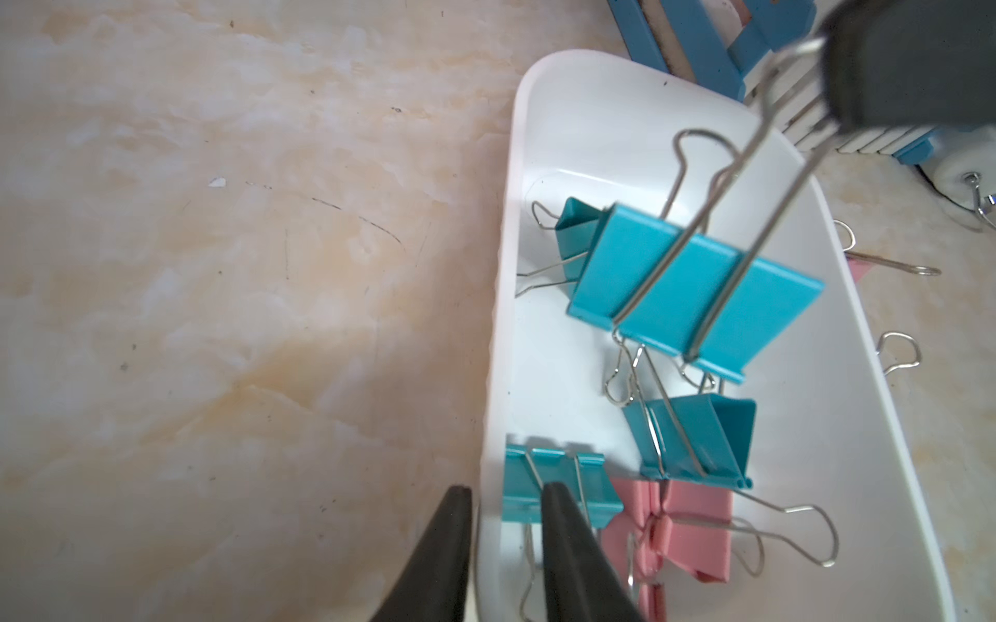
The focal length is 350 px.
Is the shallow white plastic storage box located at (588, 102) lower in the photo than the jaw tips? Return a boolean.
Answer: false
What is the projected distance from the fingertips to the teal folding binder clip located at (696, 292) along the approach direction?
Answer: 0.7 in
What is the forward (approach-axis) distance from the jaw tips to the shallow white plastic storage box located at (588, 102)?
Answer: 5.8 in
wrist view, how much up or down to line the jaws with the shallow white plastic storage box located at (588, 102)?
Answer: 3.7 in up
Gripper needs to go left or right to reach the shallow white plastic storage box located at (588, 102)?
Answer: right
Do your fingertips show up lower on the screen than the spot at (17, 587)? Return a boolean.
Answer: false
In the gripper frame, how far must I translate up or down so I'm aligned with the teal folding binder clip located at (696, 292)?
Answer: 2.0 in up
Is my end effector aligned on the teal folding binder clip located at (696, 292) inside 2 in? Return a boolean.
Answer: false
